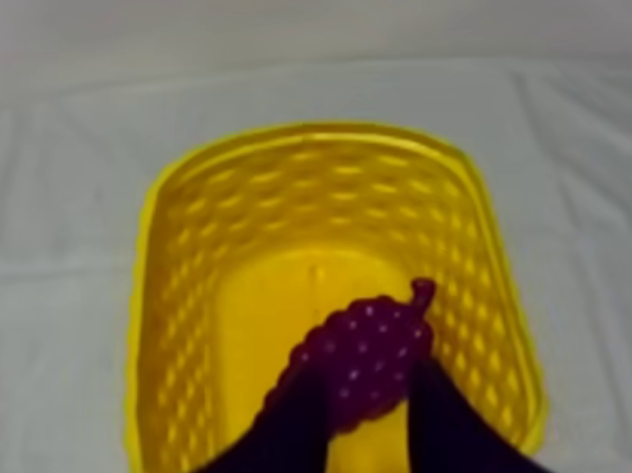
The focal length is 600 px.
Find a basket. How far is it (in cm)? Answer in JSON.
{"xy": [183, 260], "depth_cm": 33.0}
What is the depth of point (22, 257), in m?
0.38
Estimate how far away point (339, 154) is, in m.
0.34
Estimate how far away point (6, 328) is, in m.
0.35
